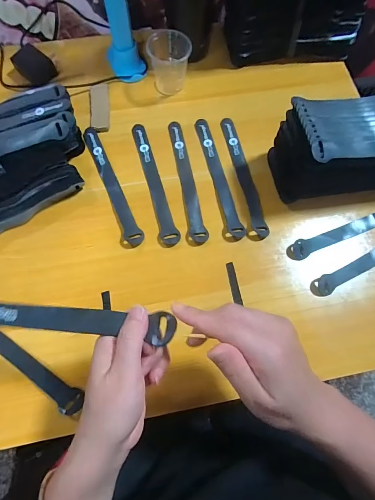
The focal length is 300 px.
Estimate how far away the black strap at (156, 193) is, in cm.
43.0
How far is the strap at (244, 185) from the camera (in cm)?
44.0
